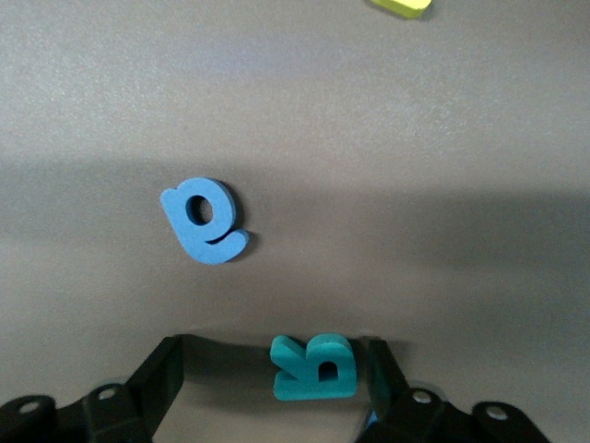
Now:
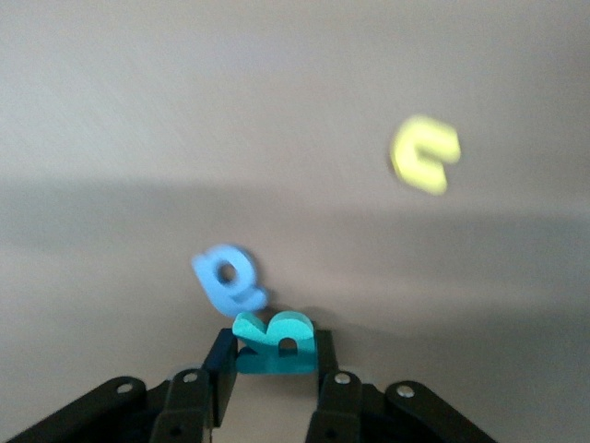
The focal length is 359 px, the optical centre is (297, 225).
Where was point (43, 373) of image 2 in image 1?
out of view
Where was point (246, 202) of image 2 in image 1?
[177, 36]
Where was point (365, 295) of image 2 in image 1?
[331, 161]
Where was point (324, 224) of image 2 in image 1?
[276, 65]
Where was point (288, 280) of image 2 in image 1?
[233, 140]
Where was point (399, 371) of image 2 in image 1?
[374, 260]
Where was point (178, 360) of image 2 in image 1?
[102, 246]
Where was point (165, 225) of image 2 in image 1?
[75, 69]
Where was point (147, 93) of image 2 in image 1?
out of view
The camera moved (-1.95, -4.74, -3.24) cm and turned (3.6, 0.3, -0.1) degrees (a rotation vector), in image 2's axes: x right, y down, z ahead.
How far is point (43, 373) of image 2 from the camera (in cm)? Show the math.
Match in image 1: out of view, so can't triangulate
Estimated depth ≈ 17.0 cm
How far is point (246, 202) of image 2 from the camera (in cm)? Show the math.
Match in image 1: (177, 36)
Lens distortion: small
With the camera's turn undone = (177, 36) rotated by (-3.6, -0.3, 0.1) degrees = (179, 63)
Shift in y = 63 − 202 = -139 px
Pixels from centre = 63 − 225 = -162 px
Depth = (focal length × move down − pixels from centre × move ahead) / shift = (359 × (-4.74) − (-162) × (-3.24)) / (-139) = (-1701.66 − 524.88) / (-139) = -2226.54 / (-139) = 16.0 cm
